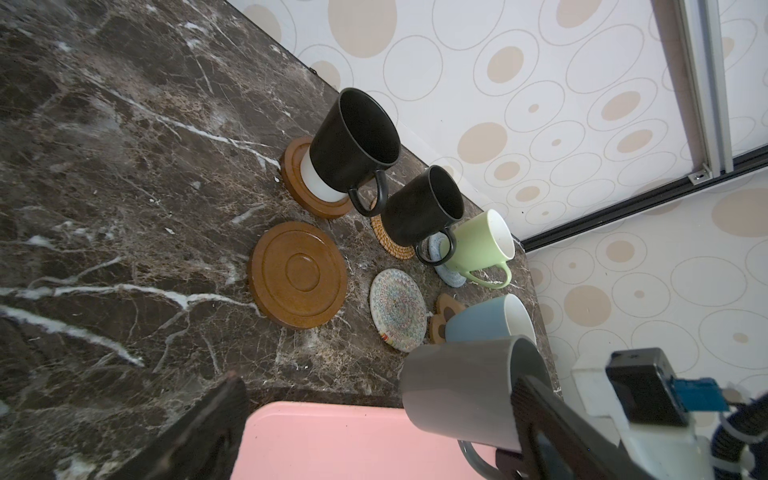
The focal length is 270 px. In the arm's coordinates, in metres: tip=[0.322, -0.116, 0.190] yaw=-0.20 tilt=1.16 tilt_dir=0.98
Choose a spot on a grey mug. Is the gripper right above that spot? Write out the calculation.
Grey mug: pixel (461, 386)
Going straight down, the gripper lands at: (224, 407)
Gap right in the picture ≈ 0.144 m
Gap up in the picture ≈ 0.012 m
Picture right, in the arm's axes = (cos(yaw), sin(yaw)) = (cos(-0.20), sin(-0.20)) = (0.980, -0.199)
Picture up, in the arm's axes = (-sin(yaw), cos(yaw)) = (0.199, 0.980)
Move = gap right × picture right + gap up × picture up = 0.144 × (0.980, -0.199) + 0.012 × (0.199, 0.980) = (0.144, -0.017) m
New position = tip + move = (0.322, -0.116) + (0.144, -0.017) = (0.466, -0.133) m
Distance to move = √(0.144² + (-0.017)²) = 0.145 m
Lined up (within 0.02 m)? 0.145 ≥ 0.02, so no
